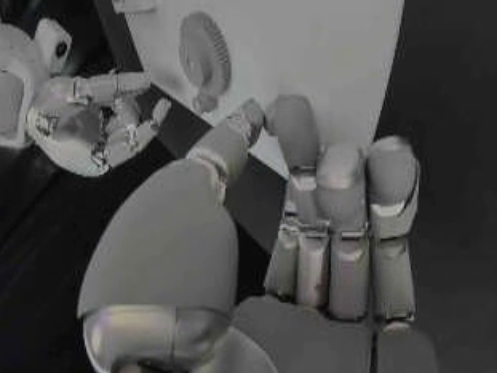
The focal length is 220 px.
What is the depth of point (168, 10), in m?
0.185
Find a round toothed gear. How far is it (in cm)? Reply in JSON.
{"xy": [203, 50], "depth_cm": 15.7}
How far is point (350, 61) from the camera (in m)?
0.101
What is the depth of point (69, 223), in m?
0.912
